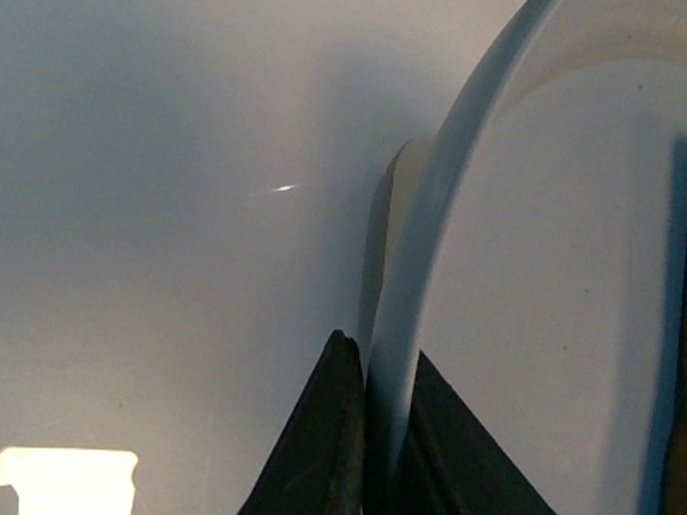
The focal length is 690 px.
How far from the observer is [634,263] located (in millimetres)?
149

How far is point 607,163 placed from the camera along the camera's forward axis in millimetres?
145

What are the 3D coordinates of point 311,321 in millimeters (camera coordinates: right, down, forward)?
(-21, 42, 457)

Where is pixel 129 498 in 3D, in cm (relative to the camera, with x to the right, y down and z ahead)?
(-11.6, 13.0, 37.3)

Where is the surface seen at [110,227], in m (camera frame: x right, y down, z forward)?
(-0.131, -0.017, 0.379)

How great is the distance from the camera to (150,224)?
15.51 inches

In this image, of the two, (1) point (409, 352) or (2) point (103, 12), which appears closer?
(1) point (409, 352)

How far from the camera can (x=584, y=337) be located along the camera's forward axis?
0.456 feet

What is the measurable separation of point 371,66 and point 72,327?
29.2cm

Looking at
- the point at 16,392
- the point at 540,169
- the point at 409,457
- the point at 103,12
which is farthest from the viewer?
the point at 103,12

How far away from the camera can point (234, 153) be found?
43.3cm

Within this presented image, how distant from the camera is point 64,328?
0.358m

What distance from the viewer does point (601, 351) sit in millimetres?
142

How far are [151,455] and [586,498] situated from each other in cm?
29.4

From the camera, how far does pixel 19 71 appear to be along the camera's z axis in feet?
1.163

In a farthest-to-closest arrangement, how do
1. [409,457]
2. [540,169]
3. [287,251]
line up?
[287,251]
[540,169]
[409,457]

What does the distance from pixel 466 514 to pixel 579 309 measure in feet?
0.258

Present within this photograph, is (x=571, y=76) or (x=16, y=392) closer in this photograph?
(x=571, y=76)

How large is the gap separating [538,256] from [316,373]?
0.201 feet

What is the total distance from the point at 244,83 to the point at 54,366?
0.696 ft

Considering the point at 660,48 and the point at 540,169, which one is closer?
the point at 540,169

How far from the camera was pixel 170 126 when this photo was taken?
0.408m

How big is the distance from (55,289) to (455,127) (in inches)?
12.47
